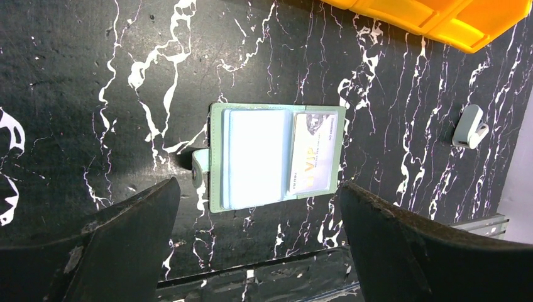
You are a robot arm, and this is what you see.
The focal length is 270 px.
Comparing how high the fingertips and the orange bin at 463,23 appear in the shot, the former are lower.
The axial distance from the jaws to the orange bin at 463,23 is 234 millimeters.
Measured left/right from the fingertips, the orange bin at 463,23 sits 237 millimeters to the right.
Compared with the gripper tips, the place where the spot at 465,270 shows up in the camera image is lower.
